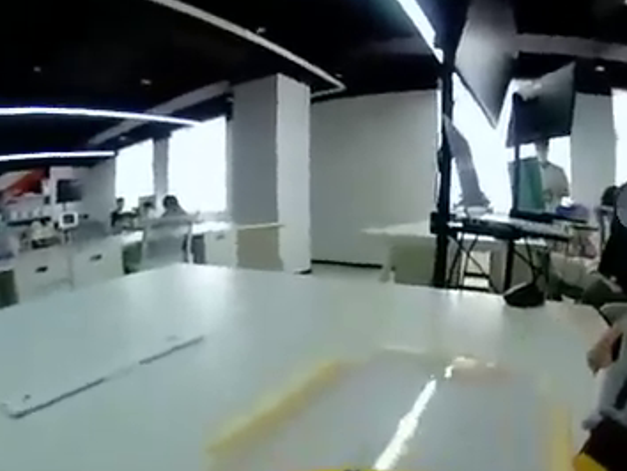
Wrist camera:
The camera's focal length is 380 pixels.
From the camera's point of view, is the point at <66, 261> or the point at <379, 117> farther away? Of the point at <379, 117> and the point at <66, 261>, the one farther from the camera is the point at <379, 117>.
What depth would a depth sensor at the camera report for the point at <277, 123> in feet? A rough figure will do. The point at <277, 123> has a depth from the camera of 14 ft.
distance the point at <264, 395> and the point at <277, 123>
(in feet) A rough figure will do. Measured point to point, the point at <264, 395> and the point at <277, 123> are 14 ft apart.
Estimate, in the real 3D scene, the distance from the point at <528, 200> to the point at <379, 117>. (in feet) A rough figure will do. The real-world distance between the point at <528, 200> and the point at <379, 117> is approximately 12 ft.
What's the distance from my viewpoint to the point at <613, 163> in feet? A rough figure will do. The distance between the lens and the point at <613, 163> is 11 ft.
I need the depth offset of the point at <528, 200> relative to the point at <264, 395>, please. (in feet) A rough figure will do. The depth offset of the point at <528, 200> relative to the point at <264, 395> is 4 ft.
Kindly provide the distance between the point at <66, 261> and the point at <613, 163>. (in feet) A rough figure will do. Taking depth into account, the point at <66, 261> and the point at <613, 163> are 18 ft apart.
